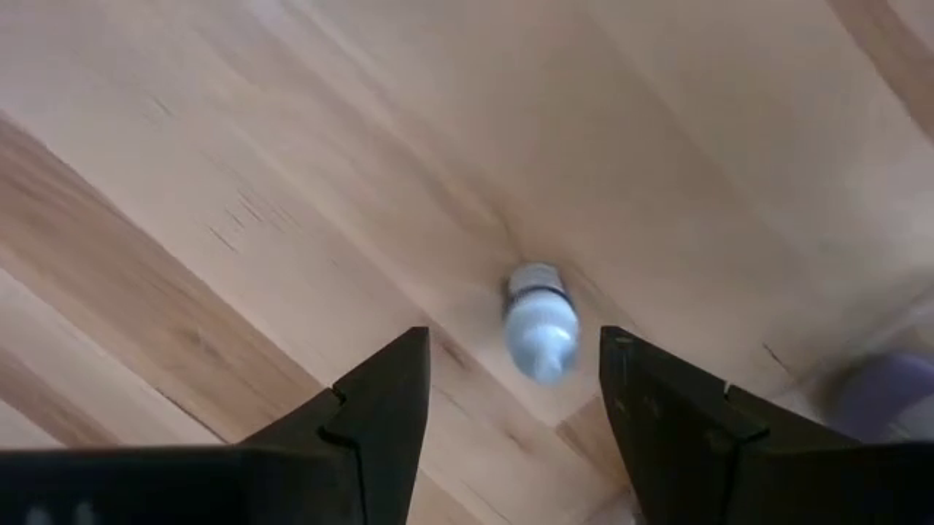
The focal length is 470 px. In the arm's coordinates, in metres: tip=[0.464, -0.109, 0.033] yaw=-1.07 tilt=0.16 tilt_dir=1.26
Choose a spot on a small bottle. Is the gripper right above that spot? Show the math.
Small bottle: pixel (543, 327)
Going straight down, the gripper lands at: (519, 344)
Offset right in the image ≈ 0.005 m
Offset up in the image ≈ 0.004 m
Image right, in the arm's axes = (cos(yaw), sin(yaw)) = (cos(-1.07), sin(-1.07)) = (0.480, -0.877)
Image up, in the arm's axes = (-sin(yaw), cos(yaw)) = (0.877, 0.480)
Move = offset right × image right + offset up × image up = 0.005 × (0.480, -0.877) + 0.004 × (0.877, 0.480) = (0.006, -0.002) m
Goal = tip + move = (0.464, -0.109) + (0.006, -0.002) = (0.470, -0.111) m
Length of the move = √(0.006² + (-0.002)²) = 0.006 m
Lined up (within 0.02 m)? 0.006 < 0.02, so yes
